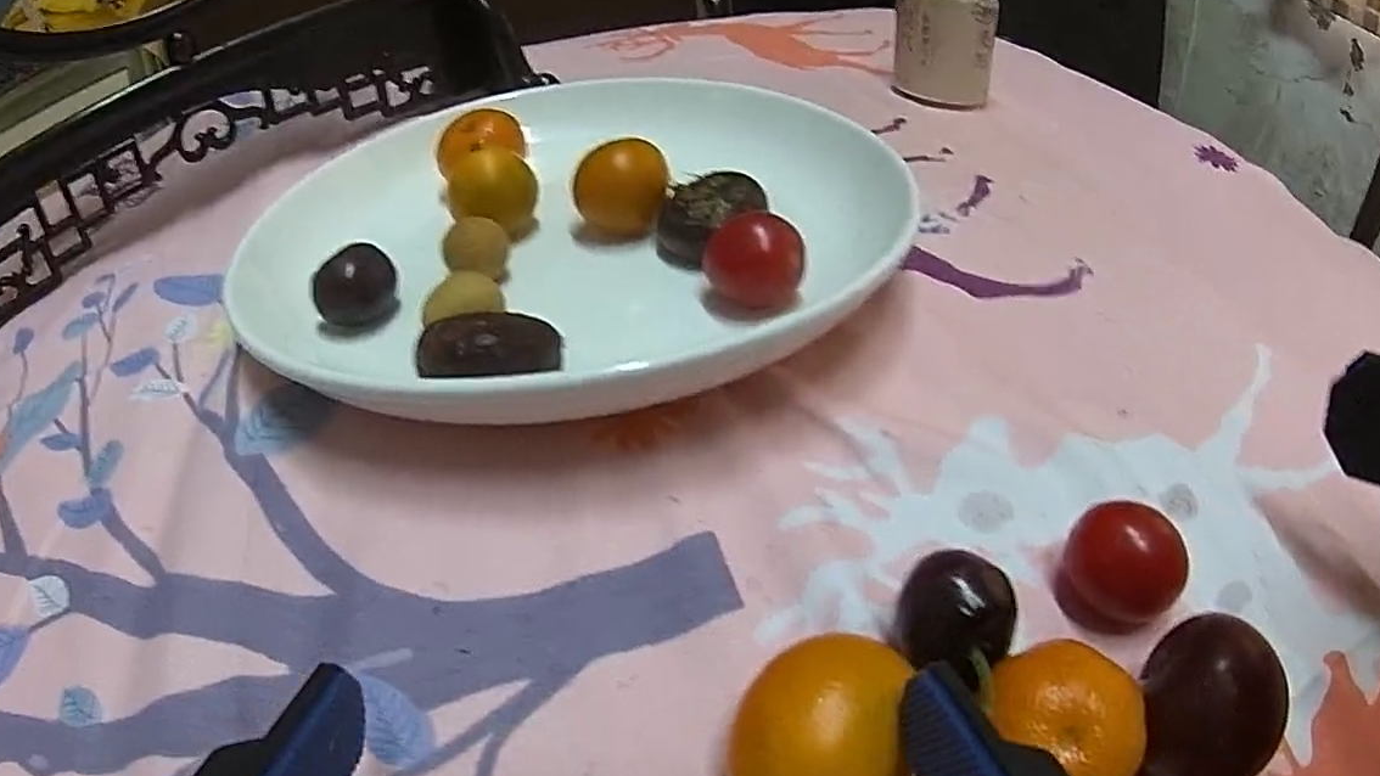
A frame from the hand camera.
Someone says the pale cylindrical can at [949, 9] is farther from the camera than the small red tomato-like fruit at [753, 262]. Are they right? Yes.
The dark brown wrinkled round fruit at [1213, 679] lands on which side, left or right, if the image is flipped side-to-side? Left.
If the gripper traveled in a straight line from the camera to each object, which trip would be longer, the pale cylindrical can at [949, 9] or the small red tomato-like fruit at [753, 262]? The pale cylindrical can.
After a horizontal flip of this frame, like a selfie preview, where would the dark brown wrinkled round fruit at [1213, 679] appear: right or left? Left.
